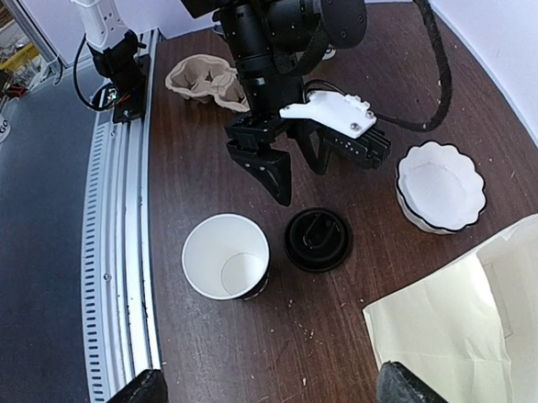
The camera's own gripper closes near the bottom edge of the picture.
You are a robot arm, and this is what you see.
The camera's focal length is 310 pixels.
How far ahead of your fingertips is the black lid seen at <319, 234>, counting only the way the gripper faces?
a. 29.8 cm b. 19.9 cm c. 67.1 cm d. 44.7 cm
a
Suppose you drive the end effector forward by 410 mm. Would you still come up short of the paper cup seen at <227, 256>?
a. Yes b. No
b
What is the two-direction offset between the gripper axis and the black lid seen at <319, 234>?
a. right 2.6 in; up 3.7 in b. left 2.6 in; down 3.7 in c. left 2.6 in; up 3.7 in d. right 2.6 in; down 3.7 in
d
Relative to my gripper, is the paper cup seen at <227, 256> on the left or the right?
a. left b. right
a
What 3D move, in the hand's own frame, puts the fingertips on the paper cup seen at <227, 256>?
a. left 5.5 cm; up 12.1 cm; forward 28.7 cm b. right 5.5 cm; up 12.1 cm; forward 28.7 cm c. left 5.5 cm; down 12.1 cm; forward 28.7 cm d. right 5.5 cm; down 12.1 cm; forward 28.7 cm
c
